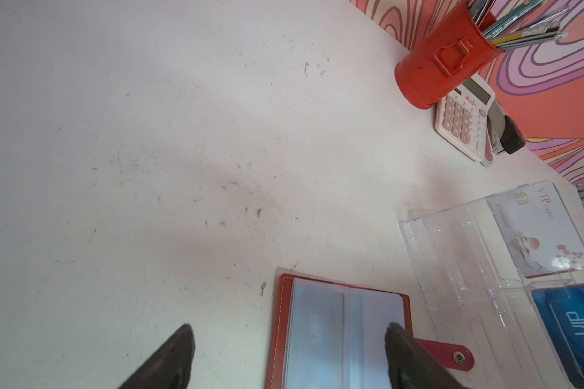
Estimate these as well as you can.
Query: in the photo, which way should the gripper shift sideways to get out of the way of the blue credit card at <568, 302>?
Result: left
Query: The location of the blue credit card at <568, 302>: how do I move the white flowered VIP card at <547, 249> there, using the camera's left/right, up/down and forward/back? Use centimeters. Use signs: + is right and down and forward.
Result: 0.7, 4.9, -1.3
